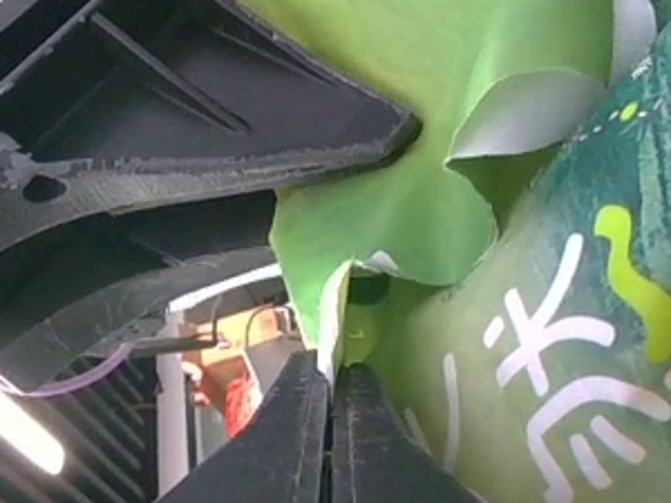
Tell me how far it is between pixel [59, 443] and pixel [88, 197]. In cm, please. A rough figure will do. Around 181cm, point to point.
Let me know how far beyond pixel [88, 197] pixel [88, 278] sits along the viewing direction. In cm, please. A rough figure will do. Depth difference is 3cm.
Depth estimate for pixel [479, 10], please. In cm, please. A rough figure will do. Close to 18cm.
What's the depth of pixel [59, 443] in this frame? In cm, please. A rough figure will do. That's 187cm.
